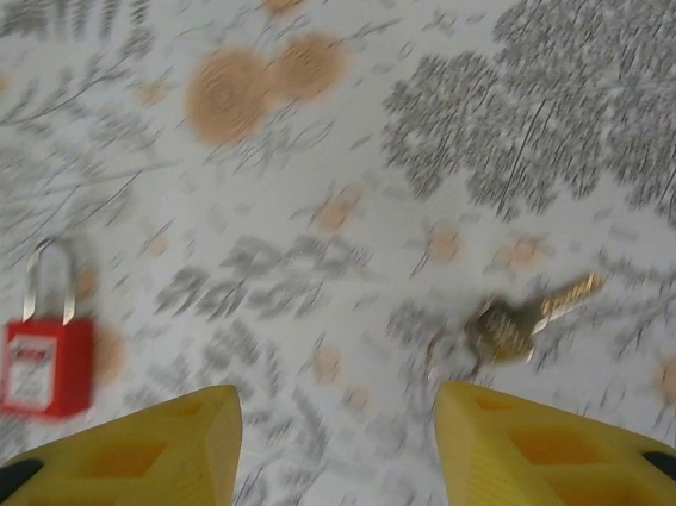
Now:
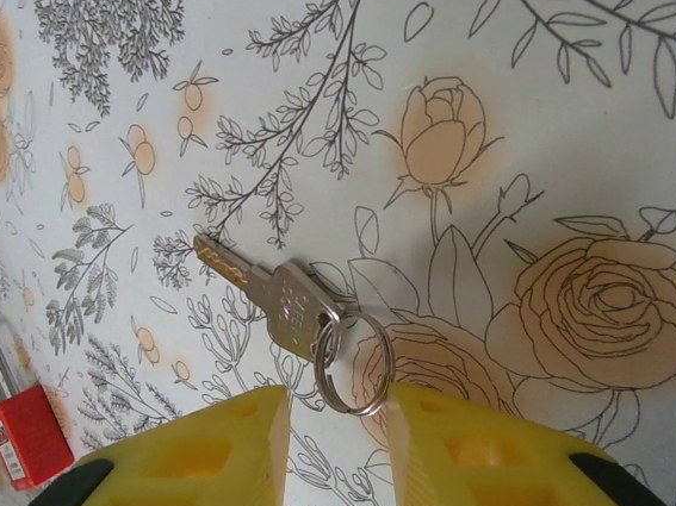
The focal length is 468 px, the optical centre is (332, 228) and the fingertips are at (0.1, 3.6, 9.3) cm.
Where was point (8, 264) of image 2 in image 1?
[149, 205]
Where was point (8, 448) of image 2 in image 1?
[38, 372]
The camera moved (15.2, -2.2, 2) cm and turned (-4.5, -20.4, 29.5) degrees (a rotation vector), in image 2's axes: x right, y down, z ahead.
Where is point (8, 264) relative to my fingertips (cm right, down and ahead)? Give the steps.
Same point in image 1: (149, 205)
Lens distortion: small
Corrected for the turn = (149, 205) rotated by (4.5, 20.4, -29.5) degrees = (320, 218)
Disparity in x = 320 - 8 = 312 px
Pixels from centre = 320 - 332 = -12 px
Depth = (focal length × move right - pixels from centre × move ahead) / disparity = (468 × 15.2 - (-12) × 2) / 312 = (7113.6 - (-24)) / 312 = 7137.6 / 312 = 22.9 cm
Right of the camera ≈ -16.1 cm
Down from the camera ≈ 1.8 cm
From the fingertips = (right, down, depth) - fingertips = (-16.1, 1.8, 22.9) - (0.1, 3.6, 9.3) = (-16.2, -1.8, 13.6) cm
Between the fingers? no
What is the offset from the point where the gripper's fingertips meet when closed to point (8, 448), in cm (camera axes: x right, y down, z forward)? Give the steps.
Same point in image 1: (38, 372)
Lens distortion: small
Corrected for the turn = (38, 372) rotated by (4.5, 20.4, -29.5) degrees = (314, 390)
Disparity in x = 314 - 8 = 306 px
Pixels from centre = 314 - 332 = -18 px
Depth = (focal length × move right - pixels from centre × move ahead) / disparity = (468 × 15.2 - (-18) × 2) / 306 = (7113.6 - (-36)) / 306 = 7149.6 / 306 = 23.4 cm
Right of the camera ≈ -16.5 cm
Down from the camera ≈ 11.2 cm
From the fingertips = (right, down, depth) - fingertips = (-16.5, 11.2, 23.4) - (0.1, 3.6, 9.3) = (-16.6, 7.6, 14.1) cm
Between the fingers? no
